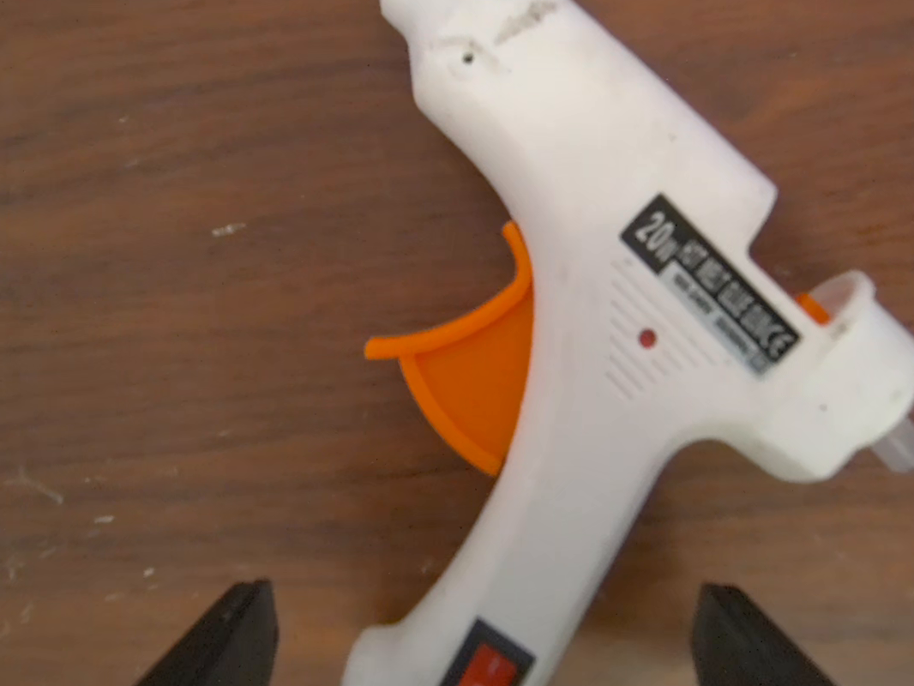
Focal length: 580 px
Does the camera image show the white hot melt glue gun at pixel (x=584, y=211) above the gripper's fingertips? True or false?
True
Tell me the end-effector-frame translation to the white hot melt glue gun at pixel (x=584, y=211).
Right 0.017 m / up 0.055 m / forward 0.020 m
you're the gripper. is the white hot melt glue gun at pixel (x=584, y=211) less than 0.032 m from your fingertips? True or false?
False
